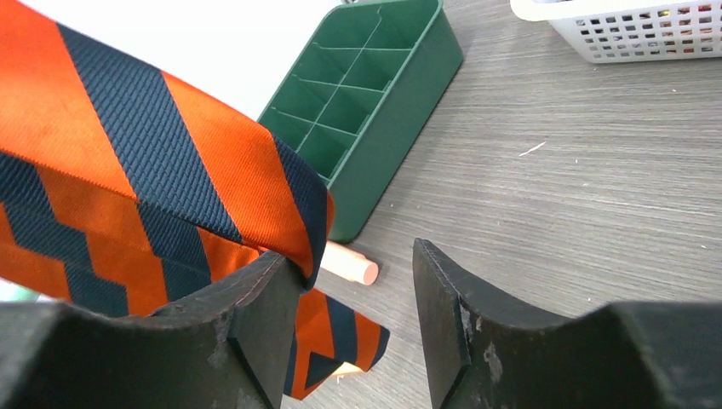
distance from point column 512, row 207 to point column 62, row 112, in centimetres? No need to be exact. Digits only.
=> 32
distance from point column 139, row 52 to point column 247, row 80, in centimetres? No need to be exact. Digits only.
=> 17
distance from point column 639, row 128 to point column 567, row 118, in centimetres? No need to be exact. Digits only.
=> 6
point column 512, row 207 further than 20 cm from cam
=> yes
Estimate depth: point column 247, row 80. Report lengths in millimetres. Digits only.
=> 666
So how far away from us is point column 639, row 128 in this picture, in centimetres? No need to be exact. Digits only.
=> 30
